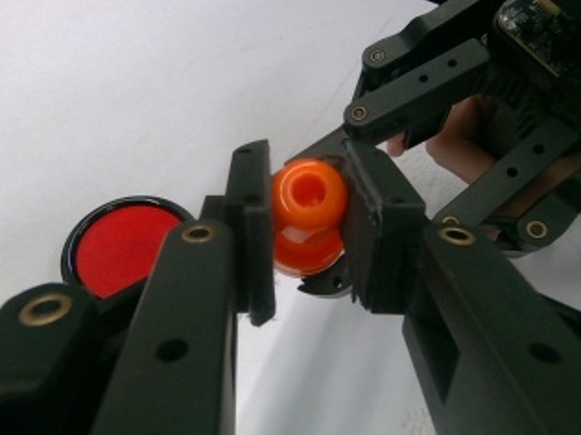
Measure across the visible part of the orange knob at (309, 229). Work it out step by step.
Real size ≈ 3.3 cm
Endpoints: (309, 159), (309, 273)
Apparent size = 273 - 159 = 114 px
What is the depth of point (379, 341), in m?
0.202
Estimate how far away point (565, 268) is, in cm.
24.5
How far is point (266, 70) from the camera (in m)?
0.316
